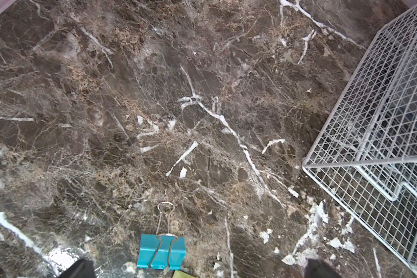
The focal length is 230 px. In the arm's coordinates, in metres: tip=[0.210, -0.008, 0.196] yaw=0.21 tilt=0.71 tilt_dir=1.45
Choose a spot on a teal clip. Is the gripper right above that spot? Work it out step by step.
Teal clip: pixel (162, 251)
Going straight down, the gripper lands at: (158, 219)
Offset right in the image ~ 0.002 m
Offset up in the image ~ -0.029 m
Image right, in the arm's axes = (cos(yaw), sin(yaw)) = (cos(0.21), sin(0.21)) = (0.978, 0.208)
Image up, in the arm's axes = (-sin(yaw), cos(yaw)) = (-0.208, 0.978)
Move = offset right * image right + offset up * image up = 0.002 * (0.978, 0.208) + (-0.029) * (-0.208, 0.978) = (0.008, -0.028) m
Target = tip + move = (0.210, -0.008) + (0.008, -0.028) = (0.218, -0.036) m
Distance to move = sqrt(0.008**2 + (-0.028)**2) = 0.029 m
Lined up (within 0.02 m)? 0.029 >= 0.02, so no
